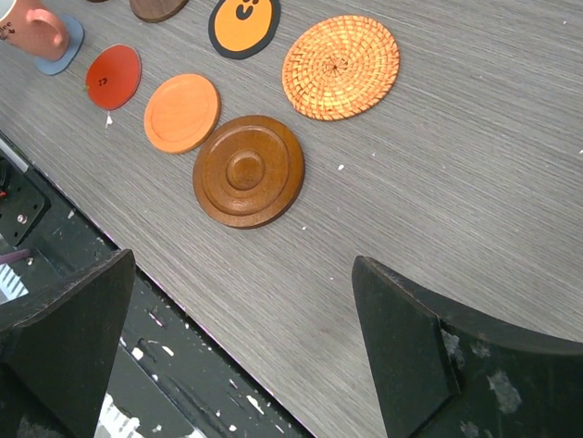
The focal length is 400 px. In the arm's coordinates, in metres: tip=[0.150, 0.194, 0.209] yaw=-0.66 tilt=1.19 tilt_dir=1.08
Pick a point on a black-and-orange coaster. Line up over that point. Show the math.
Black-and-orange coaster: pixel (232, 17)
Going straight down, the gripper lands at: (335, 299)
Error right in the image ~ -0.093 m
Error up in the image ~ 0.300 m
Image right, in the arm's axes = (cos(yaw), sin(yaw)) = (cos(-0.66), sin(-0.66)) = (0.790, -0.613)
Image up, in the arm's axes = (-sin(yaw), cos(yaw)) = (0.613, 0.790)
Move = error right * image right + error up * image up = -0.093 * (0.790, -0.613) + 0.300 * (0.613, 0.790) = (0.110, 0.294) m
Goal = tip + move = (0.150, 0.194) + (0.110, 0.294) = (0.260, 0.488) m
Distance to move = sqrt(0.110**2 + 0.294**2) = 0.314 m
Lined up to begin with (within 0.02 m)? 0.314 >= 0.02, so no
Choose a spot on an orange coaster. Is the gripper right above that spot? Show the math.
Orange coaster: pixel (341, 58)
Going straight down, the gripper lands at: (335, 299)
Error right in the image ~ 0.019 m
Error up in the image ~ 0.217 m
Image right, in the arm's axes = (cos(yaw), sin(yaw)) = (cos(-0.66), sin(-0.66)) = (0.790, -0.613)
Image up, in the arm's axes = (-sin(yaw), cos(yaw)) = (0.613, 0.790)
Move = error right * image right + error up * image up = 0.019 * (0.790, -0.613) + 0.217 * (0.613, 0.790) = (0.148, 0.160) m
Goal = tip + move = (0.150, 0.194) + (0.148, 0.160) = (0.298, 0.354) m
Distance to move = sqrt(0.148**2 + 0.160**2) = 0.218 m
Lined up (within 0.02 m)? 0.218 >= 0.02, so no
